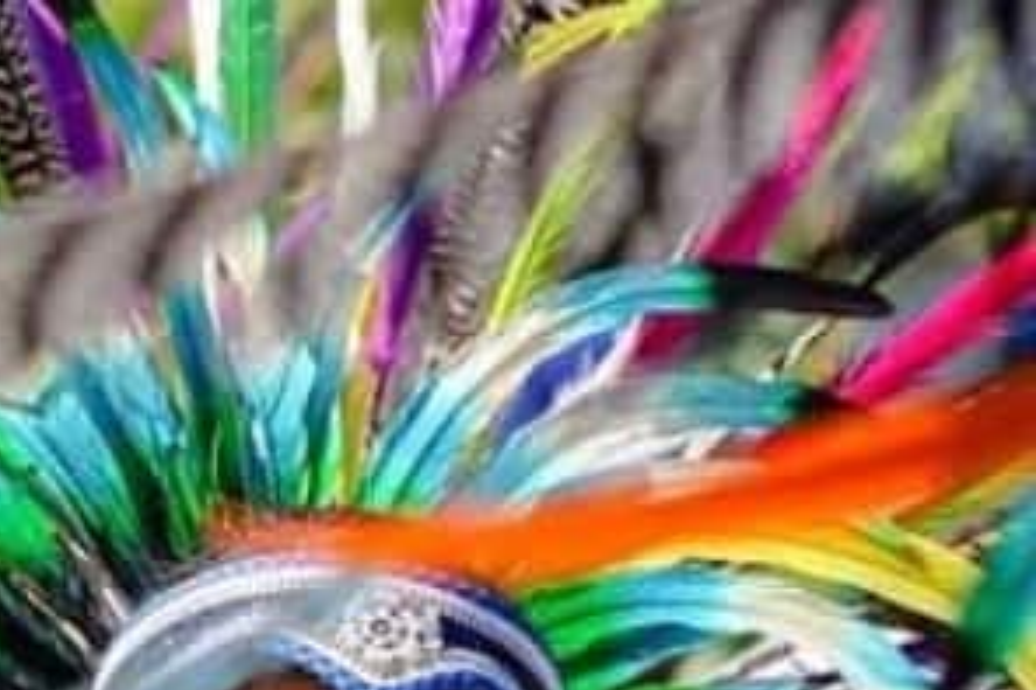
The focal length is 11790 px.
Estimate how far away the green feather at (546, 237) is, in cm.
640.2
